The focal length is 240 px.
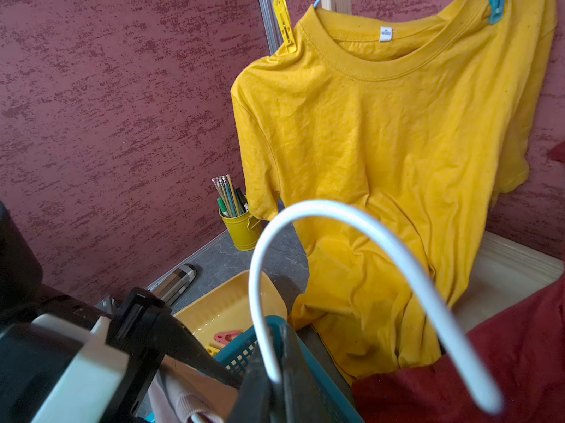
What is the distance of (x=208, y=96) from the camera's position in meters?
0.63

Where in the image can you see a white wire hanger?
(343, 212)

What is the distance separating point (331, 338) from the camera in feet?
1.44

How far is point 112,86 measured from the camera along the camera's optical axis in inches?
19.48

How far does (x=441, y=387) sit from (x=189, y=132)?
68.5 centimetres

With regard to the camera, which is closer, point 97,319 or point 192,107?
point 97,319

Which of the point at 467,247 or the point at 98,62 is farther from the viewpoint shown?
the point at 98,62

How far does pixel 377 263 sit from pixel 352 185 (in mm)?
154

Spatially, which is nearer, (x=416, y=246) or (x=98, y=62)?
(x=416, y=246)

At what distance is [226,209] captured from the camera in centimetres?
62.7

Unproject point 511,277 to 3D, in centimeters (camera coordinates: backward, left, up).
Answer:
(-44.5, -41.1, -11.0)

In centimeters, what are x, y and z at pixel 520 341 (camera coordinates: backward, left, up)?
(-29.6, -28.2, -14.4)

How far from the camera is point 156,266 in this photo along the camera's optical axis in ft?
2.31

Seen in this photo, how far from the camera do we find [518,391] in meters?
0.28

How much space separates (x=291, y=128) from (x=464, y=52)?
238 mm

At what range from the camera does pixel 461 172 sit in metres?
0.37

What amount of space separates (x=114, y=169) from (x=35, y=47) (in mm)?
238

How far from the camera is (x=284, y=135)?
38.3 centimetres
